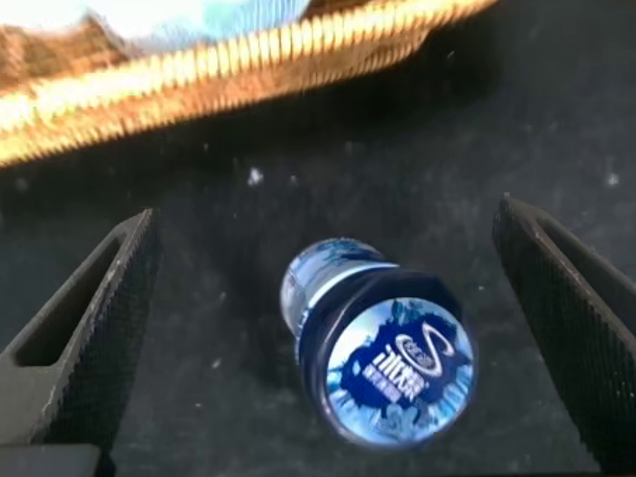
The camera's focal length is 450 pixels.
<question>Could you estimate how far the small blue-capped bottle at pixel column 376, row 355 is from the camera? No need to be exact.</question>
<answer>0.12 metres</answer>
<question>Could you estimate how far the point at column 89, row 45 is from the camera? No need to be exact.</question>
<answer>0.16 metres</answer>
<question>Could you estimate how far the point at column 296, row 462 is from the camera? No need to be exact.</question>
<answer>0.20 metres</answer>
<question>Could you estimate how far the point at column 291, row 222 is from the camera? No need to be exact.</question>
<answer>0.19 metres</answer>
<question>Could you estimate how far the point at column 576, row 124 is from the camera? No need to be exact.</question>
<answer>0.20 metres</answer>
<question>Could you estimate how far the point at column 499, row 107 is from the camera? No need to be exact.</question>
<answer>0.20 metres</answer>
